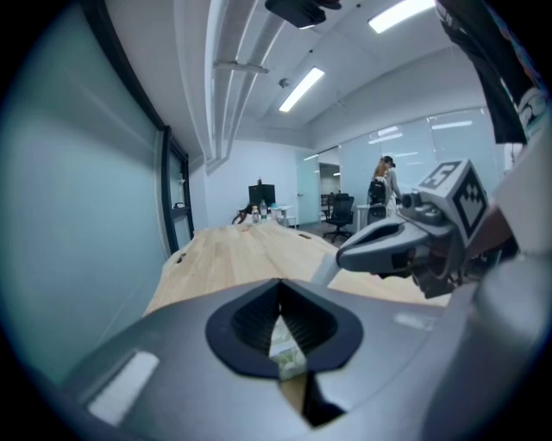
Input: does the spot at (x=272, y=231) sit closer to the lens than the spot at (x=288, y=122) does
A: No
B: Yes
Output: B
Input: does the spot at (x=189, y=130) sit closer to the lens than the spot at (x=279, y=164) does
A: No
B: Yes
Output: B
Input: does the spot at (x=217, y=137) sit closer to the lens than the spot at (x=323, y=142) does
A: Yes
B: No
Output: A
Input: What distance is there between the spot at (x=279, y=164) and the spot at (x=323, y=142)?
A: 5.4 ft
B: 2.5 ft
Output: A
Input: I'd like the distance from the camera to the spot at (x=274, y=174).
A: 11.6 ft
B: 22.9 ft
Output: A
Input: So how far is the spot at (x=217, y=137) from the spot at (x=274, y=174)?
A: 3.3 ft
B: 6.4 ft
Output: B
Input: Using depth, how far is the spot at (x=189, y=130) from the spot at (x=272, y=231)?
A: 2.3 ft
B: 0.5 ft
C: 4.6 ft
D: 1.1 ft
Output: C
